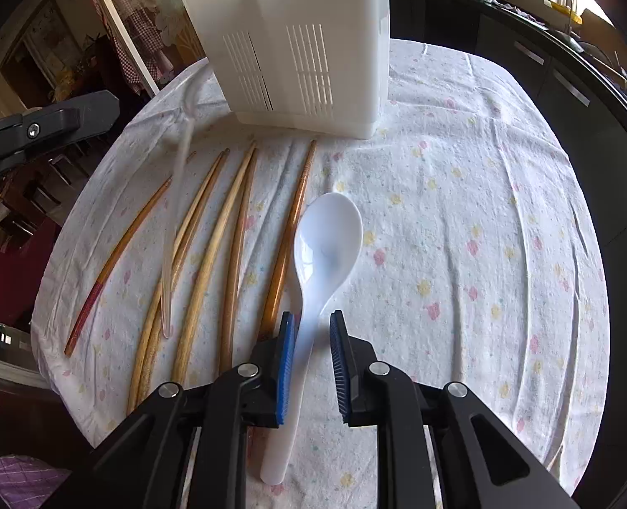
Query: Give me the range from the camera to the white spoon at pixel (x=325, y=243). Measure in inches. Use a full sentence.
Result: The camera is separated from the white spoon at pixel (x=325, y=243) by 5.7 in.
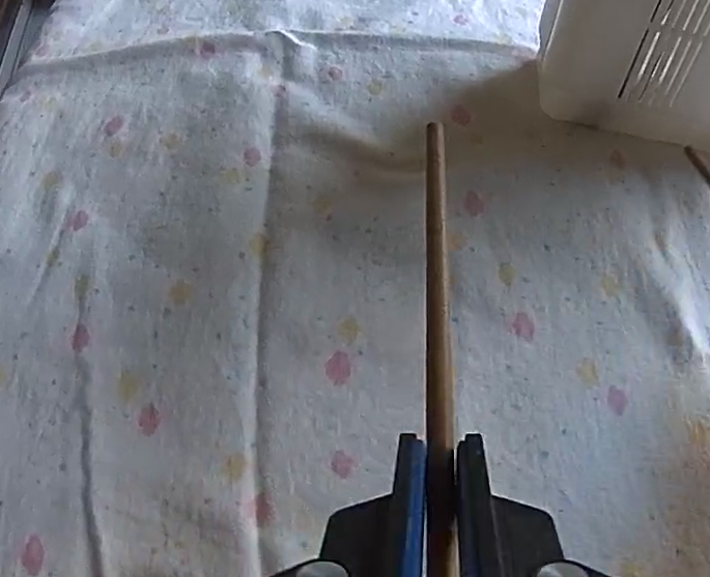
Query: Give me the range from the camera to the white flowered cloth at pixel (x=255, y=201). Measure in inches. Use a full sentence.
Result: The camera is separated from the white flowered cloth at pixel (x=255, y=201) by 8.7 in.
